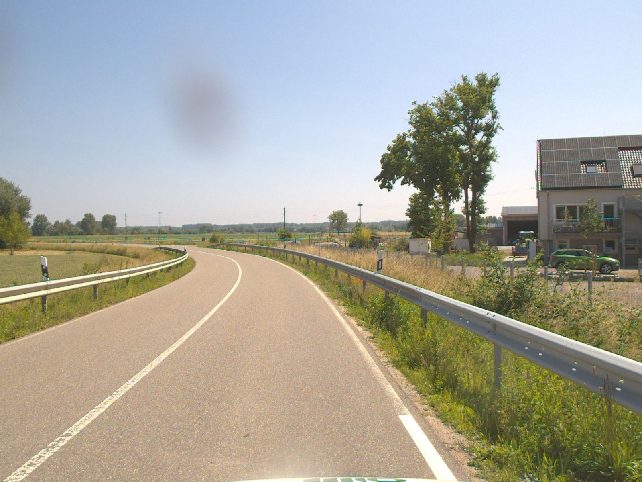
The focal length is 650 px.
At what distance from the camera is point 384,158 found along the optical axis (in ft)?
234

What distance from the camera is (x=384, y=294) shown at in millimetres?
15321

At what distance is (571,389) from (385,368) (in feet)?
9.46

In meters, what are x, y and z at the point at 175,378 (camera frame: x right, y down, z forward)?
(-1.72, 1.55, 7.66)

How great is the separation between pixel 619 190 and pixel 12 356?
5166 cm

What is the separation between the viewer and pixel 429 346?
839cm

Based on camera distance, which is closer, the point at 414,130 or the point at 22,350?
the point at 22,350

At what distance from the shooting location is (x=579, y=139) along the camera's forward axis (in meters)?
57.7

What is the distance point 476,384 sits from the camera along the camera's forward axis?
269 inches

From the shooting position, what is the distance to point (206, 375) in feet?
25.3

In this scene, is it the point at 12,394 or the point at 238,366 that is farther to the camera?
the point at 238,366

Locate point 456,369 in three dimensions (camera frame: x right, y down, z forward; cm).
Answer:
(153, 138, 734)

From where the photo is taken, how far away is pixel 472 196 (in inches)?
2615

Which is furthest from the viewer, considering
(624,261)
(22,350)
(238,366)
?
(624,261)

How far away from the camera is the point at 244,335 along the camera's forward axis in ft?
36.6

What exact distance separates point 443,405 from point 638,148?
184 feet

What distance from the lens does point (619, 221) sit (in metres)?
50.9

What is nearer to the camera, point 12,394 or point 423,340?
point 12,394

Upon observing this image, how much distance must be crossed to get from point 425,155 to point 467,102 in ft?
20.7

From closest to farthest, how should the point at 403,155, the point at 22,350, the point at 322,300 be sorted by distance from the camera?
the point at 22,350, the point at 322,300, the point at 403,155

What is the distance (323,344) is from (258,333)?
1858 mm

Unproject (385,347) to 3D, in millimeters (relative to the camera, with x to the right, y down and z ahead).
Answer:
(970, 1526, 9770)

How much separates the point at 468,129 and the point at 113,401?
6197 centimetres
